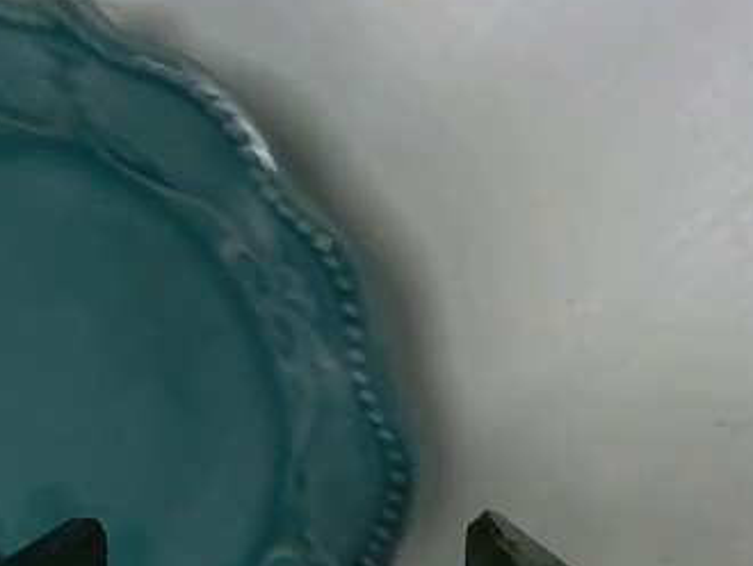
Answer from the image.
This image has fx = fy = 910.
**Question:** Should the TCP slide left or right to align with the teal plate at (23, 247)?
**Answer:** Left.

